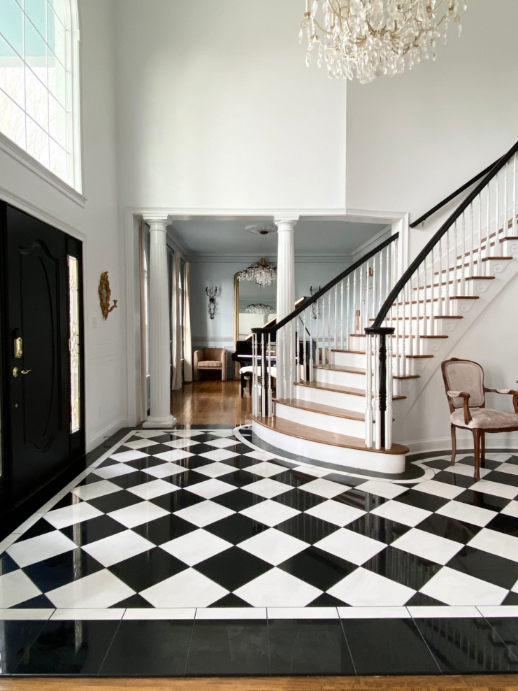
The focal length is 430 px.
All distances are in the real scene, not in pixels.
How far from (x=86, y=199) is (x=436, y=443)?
429 centimetres

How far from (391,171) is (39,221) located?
4.09 m

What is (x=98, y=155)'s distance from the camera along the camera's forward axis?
464 cm

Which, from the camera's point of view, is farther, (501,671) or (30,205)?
(30,205)

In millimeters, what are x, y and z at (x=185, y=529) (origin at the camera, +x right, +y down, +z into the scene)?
(-453, 1136, 2630)

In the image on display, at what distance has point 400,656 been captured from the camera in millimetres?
1629

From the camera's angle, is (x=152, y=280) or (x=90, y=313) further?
(x=152, y=280)

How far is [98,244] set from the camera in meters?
4.66

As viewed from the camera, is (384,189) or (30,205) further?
(384,189)

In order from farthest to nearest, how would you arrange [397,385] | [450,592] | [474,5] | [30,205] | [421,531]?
[474,5] > [397,385] > [30,205] > [421,531] > [450,592]

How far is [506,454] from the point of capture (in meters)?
4.21

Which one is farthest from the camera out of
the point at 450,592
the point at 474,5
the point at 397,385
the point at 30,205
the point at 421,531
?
the point at 474,5

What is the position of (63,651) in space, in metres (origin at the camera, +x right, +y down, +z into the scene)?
(-0.76, 1.19, 1.66)

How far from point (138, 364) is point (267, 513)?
3194 millimetres

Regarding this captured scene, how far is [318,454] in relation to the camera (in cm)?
395

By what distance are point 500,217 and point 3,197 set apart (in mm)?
5292

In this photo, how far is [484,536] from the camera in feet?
8.36

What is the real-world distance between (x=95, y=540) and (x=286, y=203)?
4.24m

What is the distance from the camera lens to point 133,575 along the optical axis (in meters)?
2.15

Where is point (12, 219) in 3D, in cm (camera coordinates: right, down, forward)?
(-172, -88, 294)

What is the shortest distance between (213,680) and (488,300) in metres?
4.05

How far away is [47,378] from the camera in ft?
11.4

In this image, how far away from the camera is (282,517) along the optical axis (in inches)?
110
